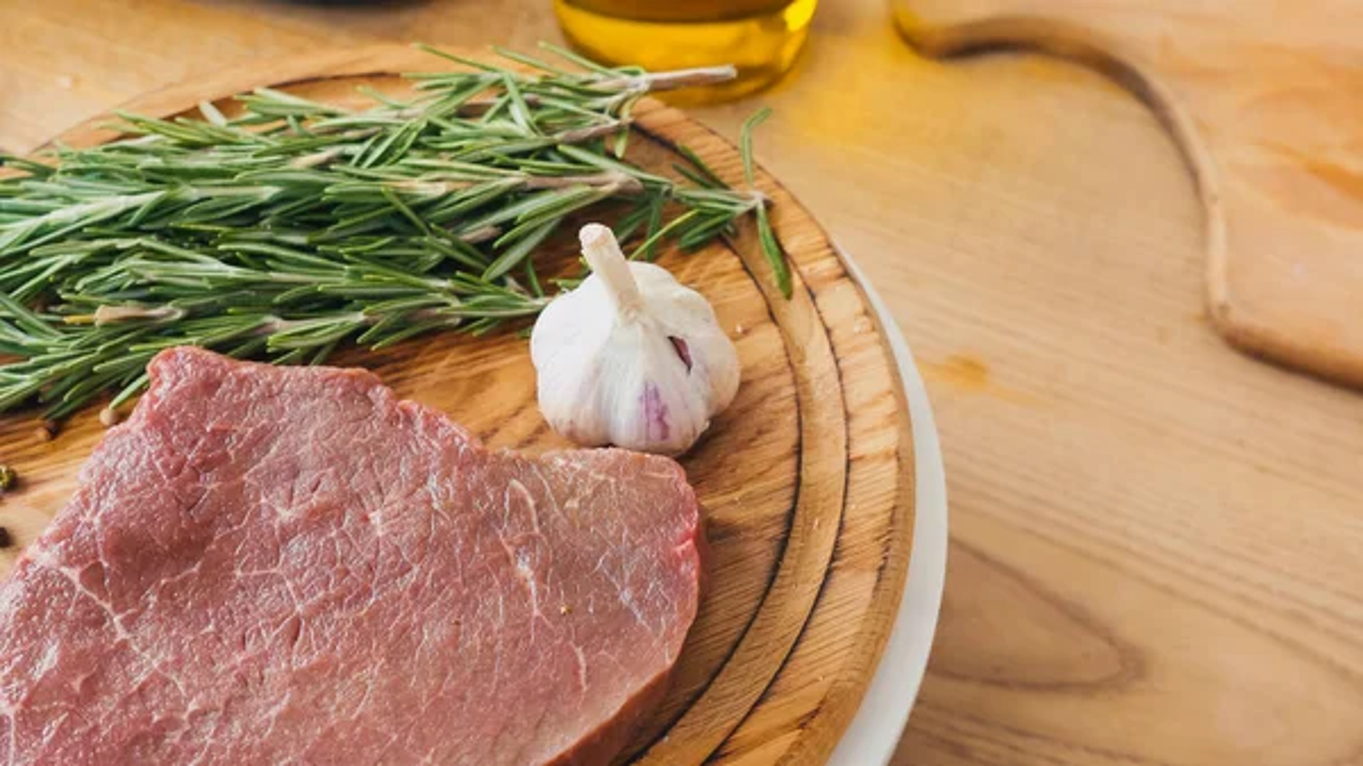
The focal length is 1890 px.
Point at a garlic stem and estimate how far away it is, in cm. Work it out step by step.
Pixel: (609, 267)
Edge pixels: (589, 223), (634, 310)
Size in the image = sqrt((634 - 589)^2 + (310 - 223)^2) = 98 px
Physical size ≈ 2.4 cm
Distance = focal length * physical size / size in the image = 1890 * 2.4 / 98 = 46.3 cm
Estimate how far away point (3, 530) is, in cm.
47.3
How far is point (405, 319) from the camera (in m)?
0.505
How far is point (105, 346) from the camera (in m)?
0.488
